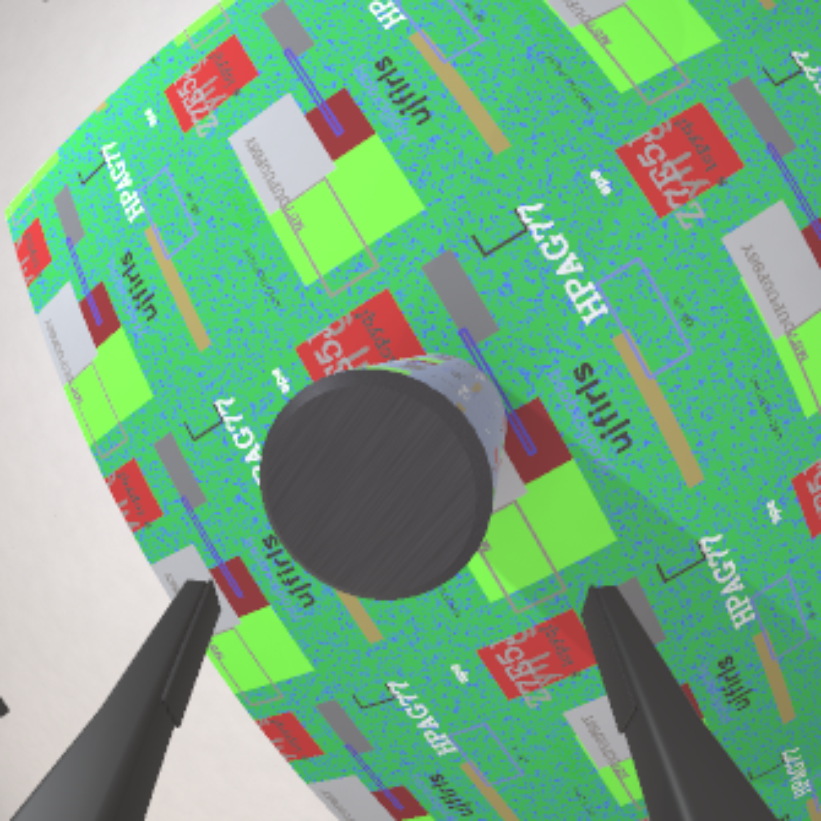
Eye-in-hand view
In the wrist camera image, does the gripper need to move up or down to point straight at the spot at <694, 253>? Up.
I need to point straight at the can. How much left/right, how much up/down in metres? Left 0.004 m and up 0.019 m.
Is the spot at <613, 405> at a distance of less than 0.08 m from the tips of the gripper fingers? True or false? False.
Would the hand remain short of the spot at <694, 253> following a 0.06 m forward move along its axis? True or false? True.
Left/right offset of the spot at <694, 253> with respect to the end effector in metres? Right 0.138 m.
After a 0.07 m push forward along its pointing axis, is the end effector still shy of the can? True or false? False.
